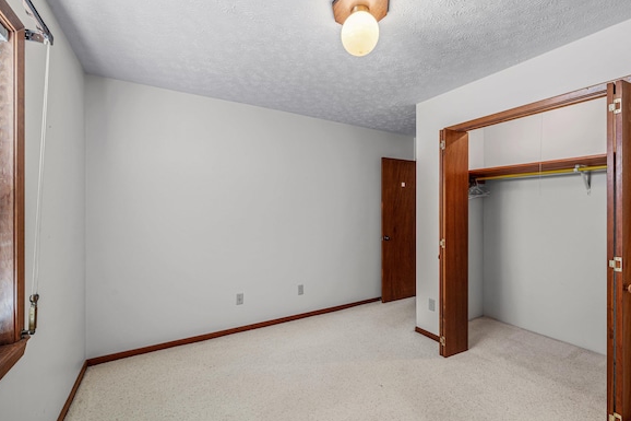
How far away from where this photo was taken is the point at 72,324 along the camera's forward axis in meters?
2.19

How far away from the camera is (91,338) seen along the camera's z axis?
8.59 ft

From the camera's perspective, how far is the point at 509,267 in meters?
3.30

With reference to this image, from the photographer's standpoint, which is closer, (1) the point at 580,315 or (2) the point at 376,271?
(1) the point at 580,315

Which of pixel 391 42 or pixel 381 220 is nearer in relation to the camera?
pixel 391 42

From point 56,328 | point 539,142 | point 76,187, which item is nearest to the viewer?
point 56,328

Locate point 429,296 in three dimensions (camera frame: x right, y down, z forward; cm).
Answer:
(121, 91, 313)

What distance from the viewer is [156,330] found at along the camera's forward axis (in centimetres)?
287

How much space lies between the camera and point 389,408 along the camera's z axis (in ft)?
6.50

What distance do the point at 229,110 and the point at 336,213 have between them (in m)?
1.79

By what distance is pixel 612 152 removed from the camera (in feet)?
5.12

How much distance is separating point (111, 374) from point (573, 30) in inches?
162

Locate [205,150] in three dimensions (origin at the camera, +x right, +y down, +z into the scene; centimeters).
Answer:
(-111, -62, 306)

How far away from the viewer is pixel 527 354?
262cm

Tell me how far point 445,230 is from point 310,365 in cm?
167

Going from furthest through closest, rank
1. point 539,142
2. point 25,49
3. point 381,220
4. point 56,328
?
point 381,220 > point 539,142 > point 56,328 > point 25,49

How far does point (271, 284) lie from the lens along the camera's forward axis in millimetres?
3457

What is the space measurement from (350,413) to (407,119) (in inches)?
126

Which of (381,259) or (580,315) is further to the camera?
(381,259)

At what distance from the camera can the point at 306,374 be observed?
7.92ft

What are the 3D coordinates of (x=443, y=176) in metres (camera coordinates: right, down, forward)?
(1.17, -0.31, 2.66)

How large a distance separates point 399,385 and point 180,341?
2.07 metres

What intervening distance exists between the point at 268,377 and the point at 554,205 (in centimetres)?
312
